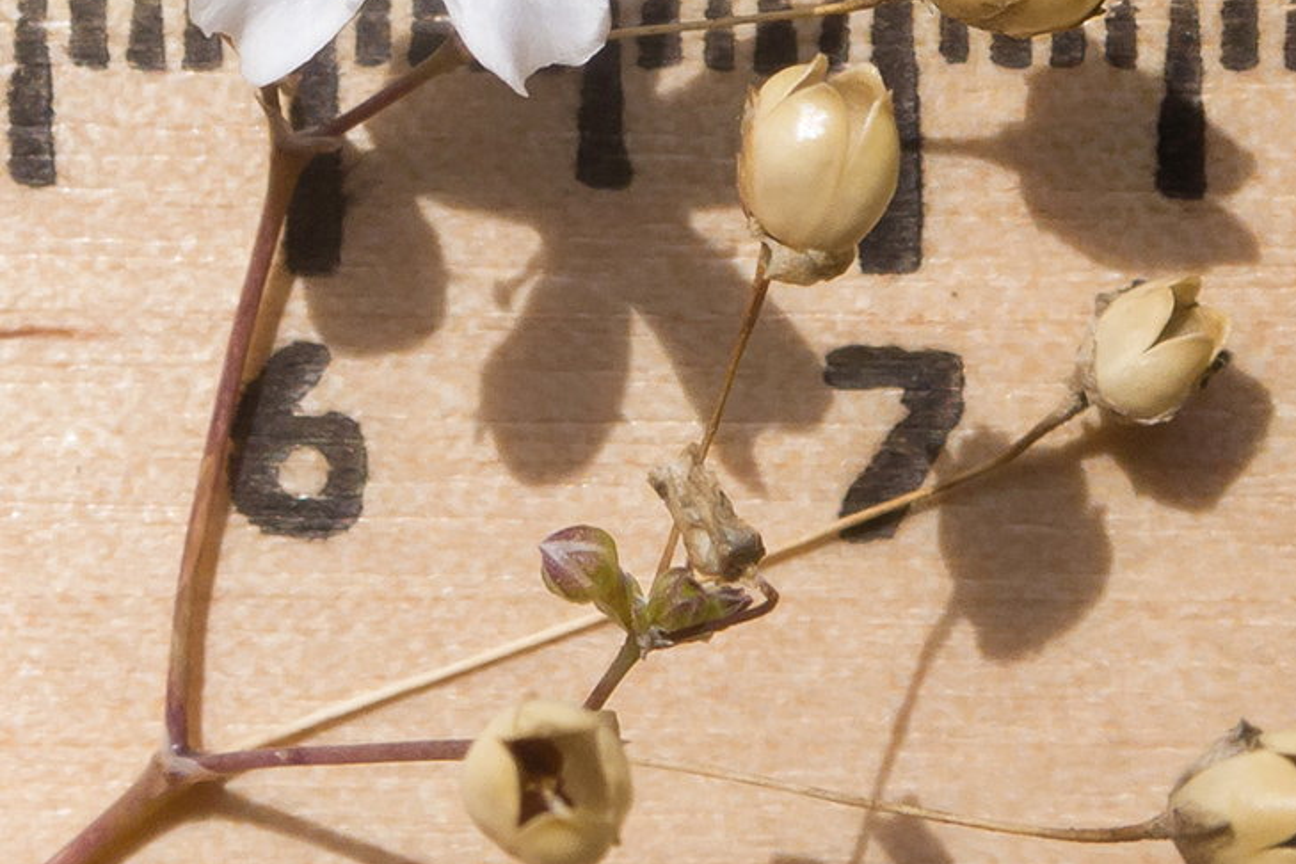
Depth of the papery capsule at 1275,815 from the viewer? 43 mm
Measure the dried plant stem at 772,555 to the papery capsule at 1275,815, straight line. 10 mm
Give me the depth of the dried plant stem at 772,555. 49 mm
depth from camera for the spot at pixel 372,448 50 mm
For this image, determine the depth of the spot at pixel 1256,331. 50 mm
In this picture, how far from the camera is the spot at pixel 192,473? 49 mm
